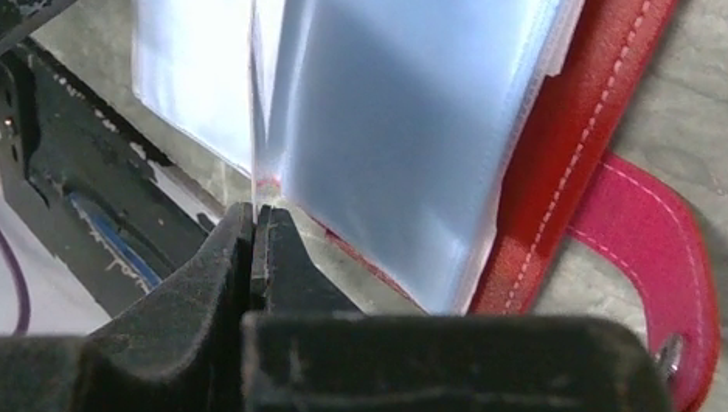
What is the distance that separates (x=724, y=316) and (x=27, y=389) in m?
0.136

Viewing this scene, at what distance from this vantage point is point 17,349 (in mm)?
33

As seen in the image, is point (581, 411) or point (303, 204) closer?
point (581, 411)

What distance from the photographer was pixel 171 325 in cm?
8.1

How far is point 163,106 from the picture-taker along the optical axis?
21.6 centimetres

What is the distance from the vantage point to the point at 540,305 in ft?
0.539

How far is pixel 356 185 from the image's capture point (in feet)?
0.567

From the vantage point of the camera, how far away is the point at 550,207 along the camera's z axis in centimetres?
14.8

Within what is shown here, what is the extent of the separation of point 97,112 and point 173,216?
0.200ft

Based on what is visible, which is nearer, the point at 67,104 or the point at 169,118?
the point at 169,118

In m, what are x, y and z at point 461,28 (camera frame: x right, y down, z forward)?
(0.019, -0.036, 0.137)

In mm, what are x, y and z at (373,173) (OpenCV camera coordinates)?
(2, -8, 166)

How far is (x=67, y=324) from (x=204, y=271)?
34.3 cm

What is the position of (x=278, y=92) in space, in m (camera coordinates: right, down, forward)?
(-0.023, -0.030, 0.178)

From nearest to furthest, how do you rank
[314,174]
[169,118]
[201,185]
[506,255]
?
[506,255] → [314,174] → [169,118] → [201,185]

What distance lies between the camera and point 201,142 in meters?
0.216

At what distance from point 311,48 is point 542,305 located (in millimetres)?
82

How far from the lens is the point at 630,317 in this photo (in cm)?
15.1

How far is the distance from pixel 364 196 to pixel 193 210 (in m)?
0.106

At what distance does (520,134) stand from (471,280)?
38 millimetres

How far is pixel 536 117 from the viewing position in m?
0.141

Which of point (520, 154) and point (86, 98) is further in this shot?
point (86, 98)

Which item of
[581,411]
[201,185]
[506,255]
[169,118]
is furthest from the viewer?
[201,185]
